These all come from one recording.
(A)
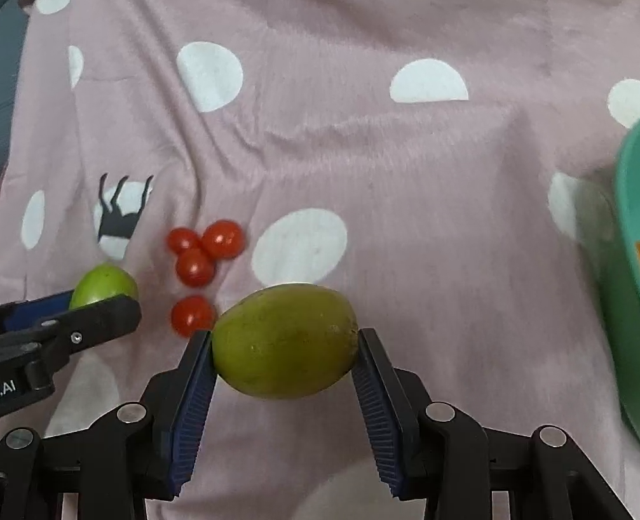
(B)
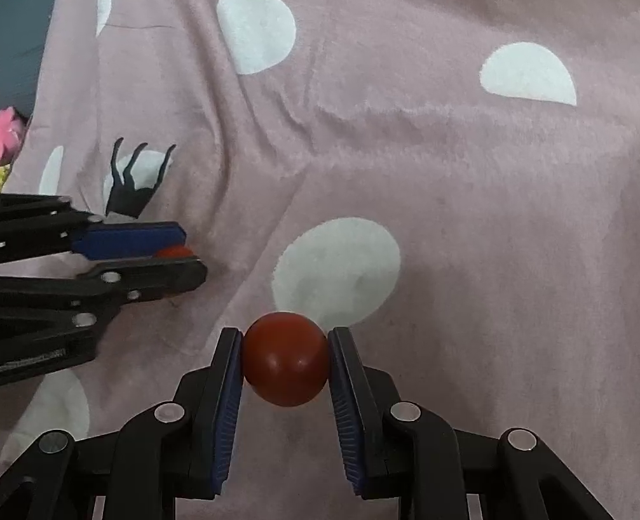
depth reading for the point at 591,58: 19.4 centimeters
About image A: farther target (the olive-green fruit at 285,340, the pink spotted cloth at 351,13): the pink spotted cloth
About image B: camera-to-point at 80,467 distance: 6.0 centimeters
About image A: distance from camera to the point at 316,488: 15.6 centimeters
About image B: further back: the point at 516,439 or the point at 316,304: the point at 316,304
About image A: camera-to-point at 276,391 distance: 10.6 centimeters
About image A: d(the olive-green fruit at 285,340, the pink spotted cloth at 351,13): 30.2 centimeters
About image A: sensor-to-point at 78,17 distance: 30.9 centimeters
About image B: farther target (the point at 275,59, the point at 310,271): the point at 275,59
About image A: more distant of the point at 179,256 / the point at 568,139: the point at 179,256
